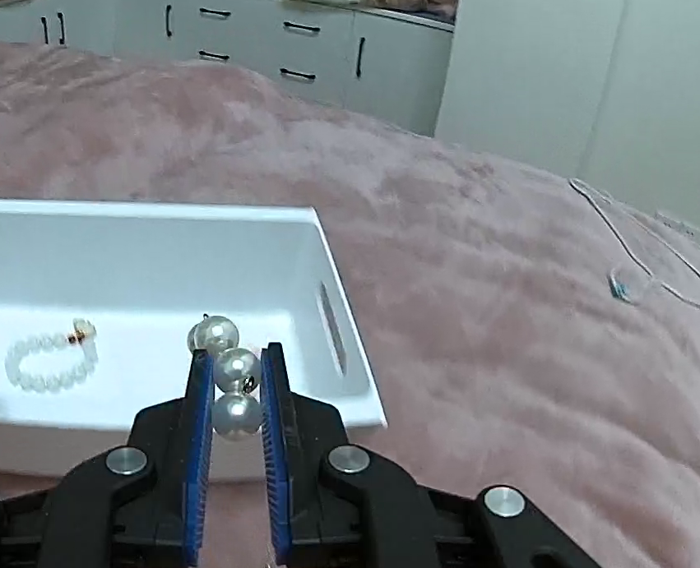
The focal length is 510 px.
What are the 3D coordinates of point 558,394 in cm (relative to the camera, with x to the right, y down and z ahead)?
(18.0, 9.5, 39.7)

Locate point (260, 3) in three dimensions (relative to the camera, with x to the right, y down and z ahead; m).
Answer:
(-0.271, -0.950, 1.509)

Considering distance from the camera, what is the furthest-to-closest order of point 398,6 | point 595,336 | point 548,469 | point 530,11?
1. point 398,6
2. point 530,11
3. point 595,336
4. point 548,469

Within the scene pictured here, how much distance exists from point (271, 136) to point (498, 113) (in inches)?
28.39

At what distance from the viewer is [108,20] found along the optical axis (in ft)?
5.538

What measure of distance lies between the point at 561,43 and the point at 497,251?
76.2cm

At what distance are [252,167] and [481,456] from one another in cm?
39.9

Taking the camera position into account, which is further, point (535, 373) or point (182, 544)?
point (535, 373)

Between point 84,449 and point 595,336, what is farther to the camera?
point 595,336

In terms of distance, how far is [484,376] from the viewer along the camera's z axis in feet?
1.330

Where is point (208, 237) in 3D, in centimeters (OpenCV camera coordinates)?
(-10.3, -3.3, 35.7)

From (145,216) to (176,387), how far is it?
12.7 cm

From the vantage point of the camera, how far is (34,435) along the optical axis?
8.53 inches

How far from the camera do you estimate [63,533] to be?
0.058 m

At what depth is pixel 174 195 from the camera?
495 millimetres

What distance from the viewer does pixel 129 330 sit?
1.220 ft

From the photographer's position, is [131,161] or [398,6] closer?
[131,161]

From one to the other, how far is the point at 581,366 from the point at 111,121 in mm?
569

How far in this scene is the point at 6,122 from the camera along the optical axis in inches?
23.27

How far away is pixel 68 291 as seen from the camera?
35.3 centimetres

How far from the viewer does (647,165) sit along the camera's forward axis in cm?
108.5

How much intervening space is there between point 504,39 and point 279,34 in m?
0.842

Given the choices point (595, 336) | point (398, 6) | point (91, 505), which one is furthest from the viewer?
point (398, 6)
